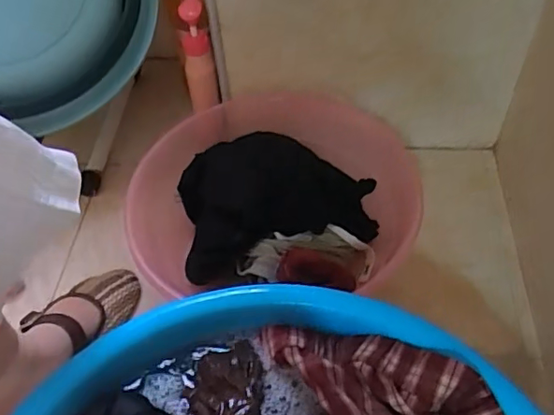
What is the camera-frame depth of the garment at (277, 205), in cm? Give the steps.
Edges: (177, 186), (376, 186)
Actual size across the view ≈ 27.3 cm
Apparent size = 376 - 177 = 199 px
Focal length ≈ 550 px
Distance = focal length × actual size / apparent size = 550 × 27.3 / 199 = 75.5 cm
